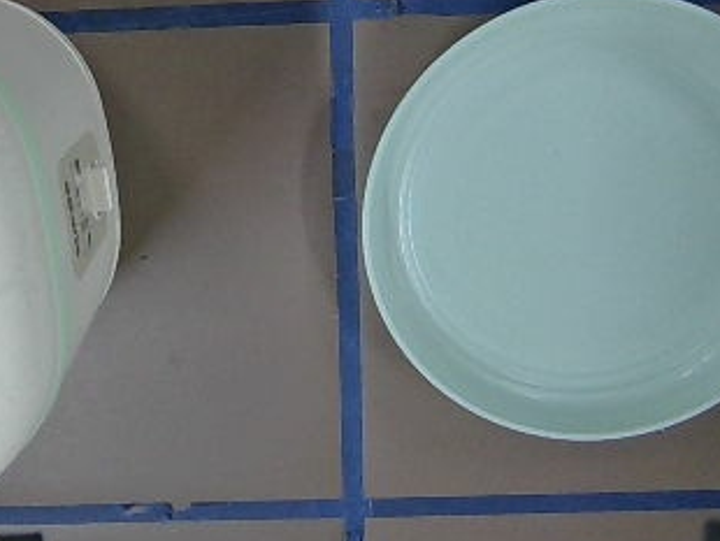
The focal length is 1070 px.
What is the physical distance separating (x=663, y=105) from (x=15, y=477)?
1.158ft

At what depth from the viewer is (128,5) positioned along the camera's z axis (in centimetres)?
45.9

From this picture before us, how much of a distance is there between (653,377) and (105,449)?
261 millimetres

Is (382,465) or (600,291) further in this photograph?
(382,465)

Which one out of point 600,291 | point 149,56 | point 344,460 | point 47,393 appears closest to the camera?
point 47,393

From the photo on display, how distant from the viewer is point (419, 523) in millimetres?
544

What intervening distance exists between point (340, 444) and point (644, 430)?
0.14m

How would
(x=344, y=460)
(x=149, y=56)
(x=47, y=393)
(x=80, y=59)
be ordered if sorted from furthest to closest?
1. (x=344, y=460)
2. (x=149, y=56)
3. (x=80, y=59)
4. (x=47, y=393)

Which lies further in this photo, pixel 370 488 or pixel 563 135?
pixel 370 488

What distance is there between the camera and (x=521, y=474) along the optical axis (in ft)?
1.76

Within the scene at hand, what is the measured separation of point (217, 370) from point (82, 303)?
143mm

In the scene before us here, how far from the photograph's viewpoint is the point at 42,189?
332mm

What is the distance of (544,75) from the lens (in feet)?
1.52

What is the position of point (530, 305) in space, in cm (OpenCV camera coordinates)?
(7.7, 1.5, 49.9)

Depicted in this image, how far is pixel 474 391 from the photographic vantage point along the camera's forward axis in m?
0.50

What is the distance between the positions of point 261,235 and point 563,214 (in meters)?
0.14

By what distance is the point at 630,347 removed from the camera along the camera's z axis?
506 mm

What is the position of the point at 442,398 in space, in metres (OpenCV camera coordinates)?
(0.039, 0.060, 0.523)

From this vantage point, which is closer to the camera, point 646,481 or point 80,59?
point 80,59

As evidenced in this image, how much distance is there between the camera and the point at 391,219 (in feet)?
1.56

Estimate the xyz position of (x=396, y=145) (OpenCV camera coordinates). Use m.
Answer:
(0.016, -0.054, 0.462)

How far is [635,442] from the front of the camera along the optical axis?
53.2cm
